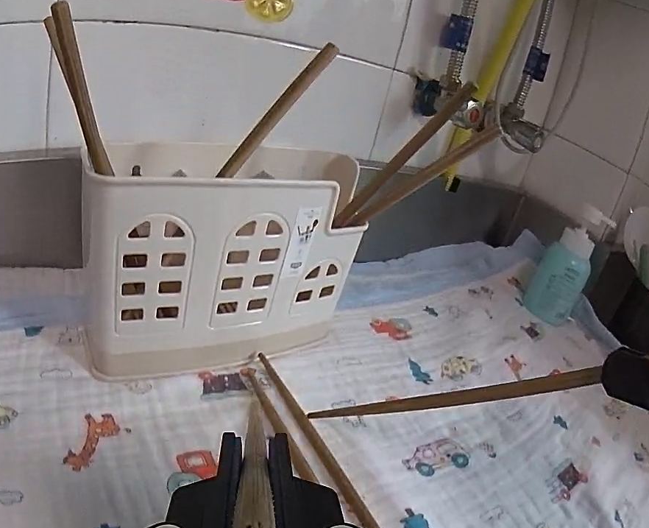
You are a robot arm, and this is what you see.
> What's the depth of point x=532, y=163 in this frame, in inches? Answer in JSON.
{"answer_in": 26.1}
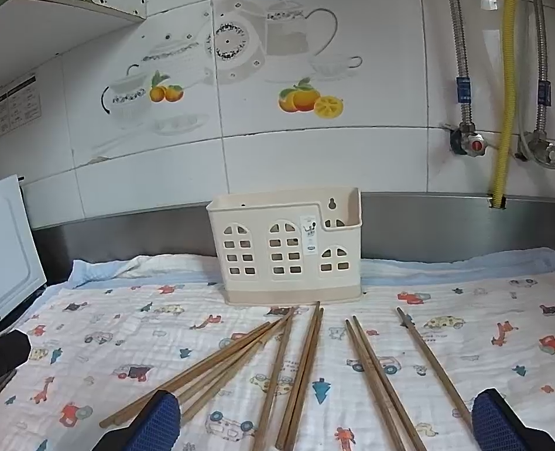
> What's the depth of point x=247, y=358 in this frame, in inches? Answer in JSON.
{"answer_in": 14.7}
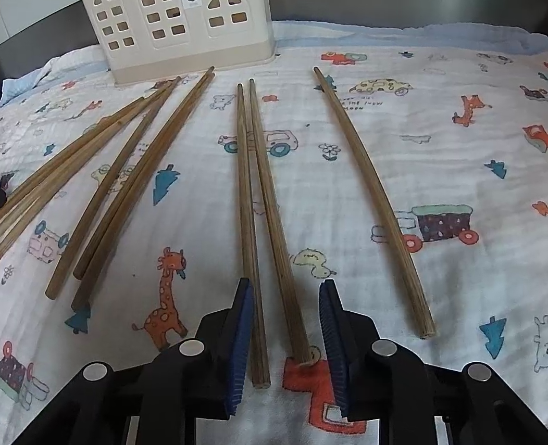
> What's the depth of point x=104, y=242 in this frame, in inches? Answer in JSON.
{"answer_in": 6.4}
